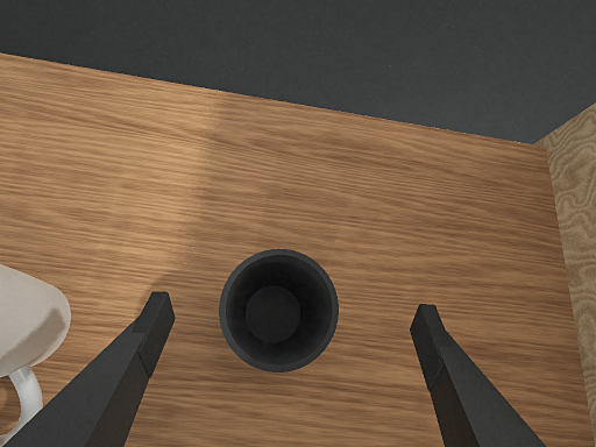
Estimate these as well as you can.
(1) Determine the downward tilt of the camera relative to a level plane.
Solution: 71°
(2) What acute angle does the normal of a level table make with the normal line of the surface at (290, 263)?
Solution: 87°
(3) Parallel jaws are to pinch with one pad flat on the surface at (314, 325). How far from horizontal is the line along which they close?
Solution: 6°
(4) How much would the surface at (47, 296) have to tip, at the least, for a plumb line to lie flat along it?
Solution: 6°
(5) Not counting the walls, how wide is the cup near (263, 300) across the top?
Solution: 57mm
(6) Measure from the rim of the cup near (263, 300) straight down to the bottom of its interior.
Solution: 73mm
